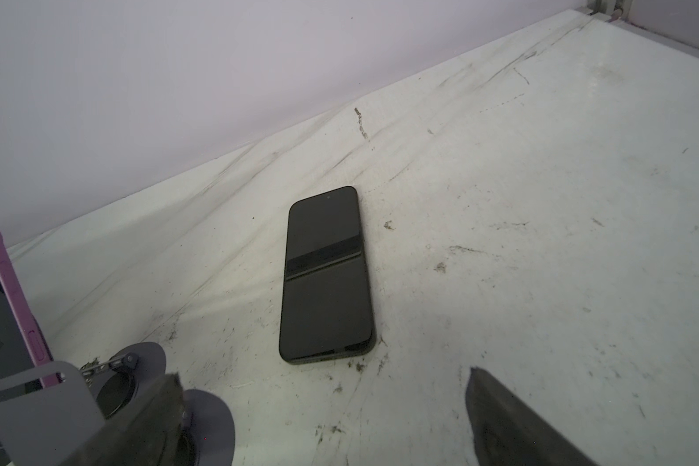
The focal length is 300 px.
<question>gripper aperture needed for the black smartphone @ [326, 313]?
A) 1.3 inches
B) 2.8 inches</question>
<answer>B</answer>
